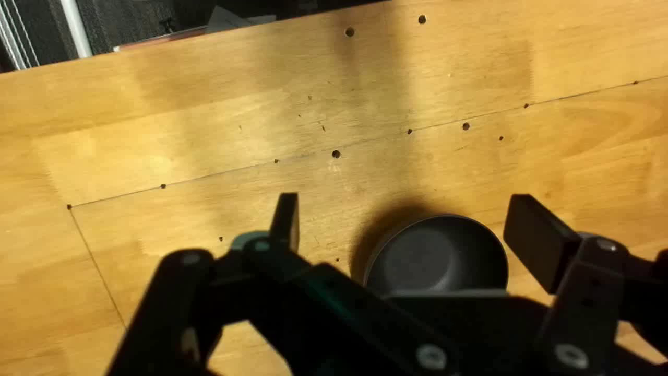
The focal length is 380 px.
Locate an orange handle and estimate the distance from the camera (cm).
I can't find the orange handle in this picture.
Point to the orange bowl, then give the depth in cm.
I don't see the orange bowl anywhere in the frame.
